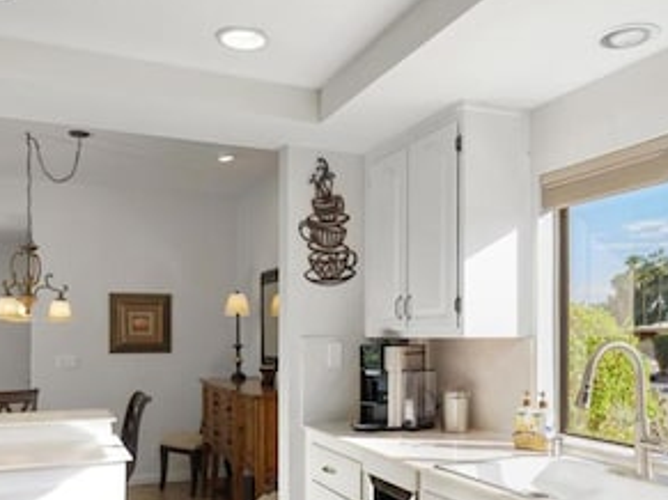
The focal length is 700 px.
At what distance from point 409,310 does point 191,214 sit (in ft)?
12.7

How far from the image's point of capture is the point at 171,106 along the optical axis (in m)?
2.66

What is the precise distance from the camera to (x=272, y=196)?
18.3 feet

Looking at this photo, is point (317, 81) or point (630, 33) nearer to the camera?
point (630, 33)

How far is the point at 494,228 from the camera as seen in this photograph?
2576 mm

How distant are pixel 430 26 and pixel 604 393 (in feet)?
4.42

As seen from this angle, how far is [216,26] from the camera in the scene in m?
2.29

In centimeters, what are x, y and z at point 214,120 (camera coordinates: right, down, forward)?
(-46, -49, 280)

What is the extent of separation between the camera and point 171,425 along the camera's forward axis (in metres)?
6.05

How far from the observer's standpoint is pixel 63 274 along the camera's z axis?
585cm

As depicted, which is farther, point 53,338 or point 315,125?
point 53,338

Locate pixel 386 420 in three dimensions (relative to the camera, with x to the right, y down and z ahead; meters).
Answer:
(0.22, 0.72, 2.86)

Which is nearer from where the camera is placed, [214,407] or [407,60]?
[407,60]

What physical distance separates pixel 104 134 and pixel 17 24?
218 cm

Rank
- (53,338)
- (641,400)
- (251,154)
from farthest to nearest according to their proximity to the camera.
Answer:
(53,338), (251,154), (641,400)

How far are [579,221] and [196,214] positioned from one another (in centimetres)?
431

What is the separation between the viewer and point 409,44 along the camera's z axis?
216cm

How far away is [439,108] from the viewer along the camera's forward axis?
265 centimetres

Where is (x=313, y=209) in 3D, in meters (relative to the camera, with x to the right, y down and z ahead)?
(-0.09, -0.17, 3.20)

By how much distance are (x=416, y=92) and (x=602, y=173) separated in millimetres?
683

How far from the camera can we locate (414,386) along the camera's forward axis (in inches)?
115

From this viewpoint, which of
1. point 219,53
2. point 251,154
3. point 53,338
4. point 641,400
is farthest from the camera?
point 53,338

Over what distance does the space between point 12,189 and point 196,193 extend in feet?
4.87
